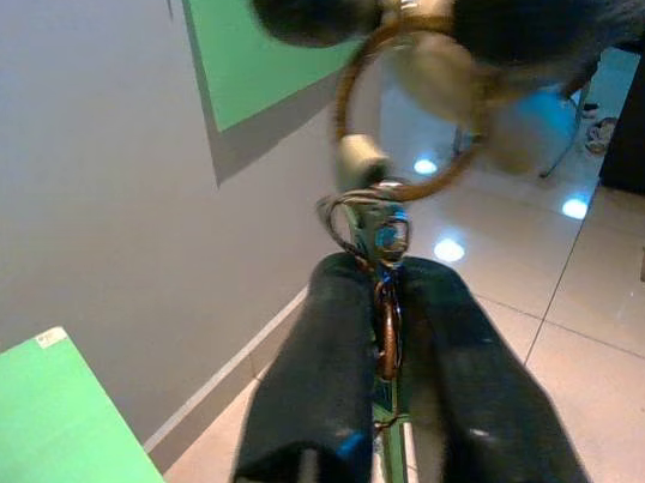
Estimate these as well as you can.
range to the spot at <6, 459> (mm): 445
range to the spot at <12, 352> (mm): 545
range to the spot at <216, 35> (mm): 709
